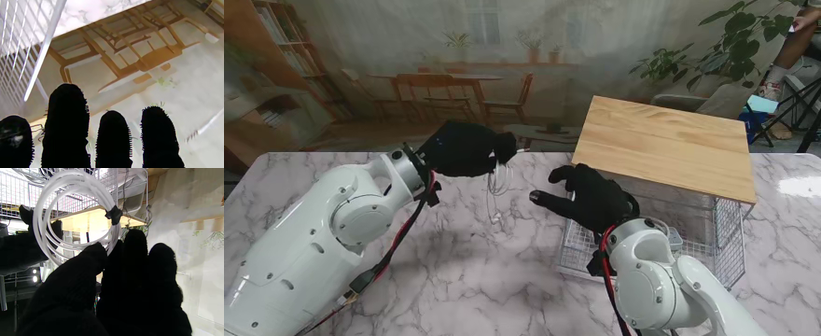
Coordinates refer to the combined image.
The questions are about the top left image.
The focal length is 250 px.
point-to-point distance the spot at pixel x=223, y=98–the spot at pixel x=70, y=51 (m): 0.514
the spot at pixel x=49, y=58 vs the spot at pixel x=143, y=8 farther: spot at pixel x=143, y=8
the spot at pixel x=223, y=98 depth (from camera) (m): 0.771
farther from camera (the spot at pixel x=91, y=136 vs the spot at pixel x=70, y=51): spot at pixel x=70, y=51
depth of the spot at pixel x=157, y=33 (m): 0.880
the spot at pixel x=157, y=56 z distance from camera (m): 0.820
